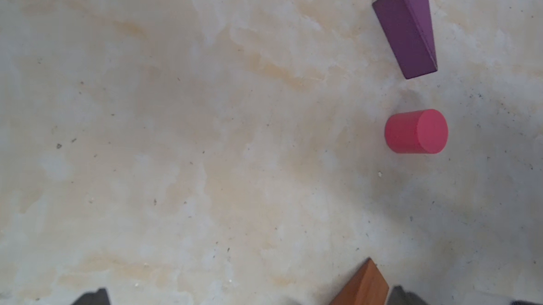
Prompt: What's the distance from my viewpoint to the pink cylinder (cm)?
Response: 21.4 cm

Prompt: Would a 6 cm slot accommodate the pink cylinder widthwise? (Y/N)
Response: Y

